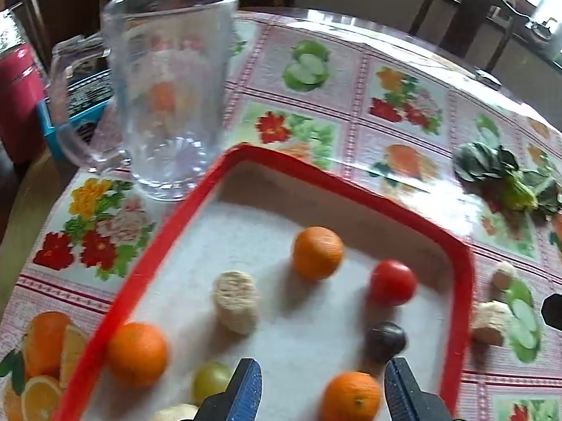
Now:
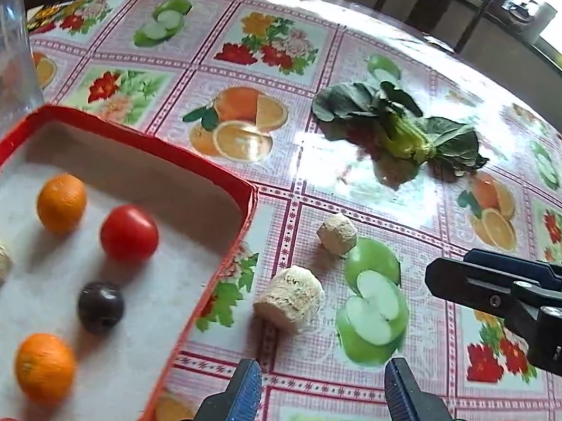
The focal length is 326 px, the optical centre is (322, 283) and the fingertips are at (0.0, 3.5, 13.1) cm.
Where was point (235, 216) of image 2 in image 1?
[447, 266]
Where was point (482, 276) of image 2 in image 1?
out of view
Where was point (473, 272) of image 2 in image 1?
out of view
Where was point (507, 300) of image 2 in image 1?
out of view
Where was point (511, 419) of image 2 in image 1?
out of view
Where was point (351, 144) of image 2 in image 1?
[483, 198]
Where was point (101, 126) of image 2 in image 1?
[318, 177]
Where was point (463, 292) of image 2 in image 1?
out of view
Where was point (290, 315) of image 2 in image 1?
[503, 334]
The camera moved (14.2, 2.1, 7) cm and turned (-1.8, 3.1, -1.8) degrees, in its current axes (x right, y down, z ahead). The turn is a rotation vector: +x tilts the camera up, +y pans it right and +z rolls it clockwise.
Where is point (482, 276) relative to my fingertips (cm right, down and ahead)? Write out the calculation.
Same point in image 1: out of view, so can't triangulate
Depth ≈ 12.9 cm
Right of the camera ≈ 6.9 cm
Down from the camera ≈ -0.3 cm
Offset = (right, down, depth) - fingertips = (6.9, -0.3, 12.9) - (0.0, 3.5, 13.1) = (6.9, -3.8, -0.2) cm
Would closing now pinch that exact spot? no
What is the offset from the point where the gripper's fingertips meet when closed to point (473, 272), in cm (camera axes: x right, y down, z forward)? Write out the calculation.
Same point in image 1: out of view, so can't triangulate
Depth ≈ 13.1 cm
Right of the camera ≈ 6.6 cm
Down from the camera ≈ -0.5 cm
Offset = (right, down, depth) - fingertips = (6.6, -0.5, 13.1) - (0.0, 3.5, 13.1) = (6.6, -4.0, 0.0) cm
Would closing now pinch that exact spot? no
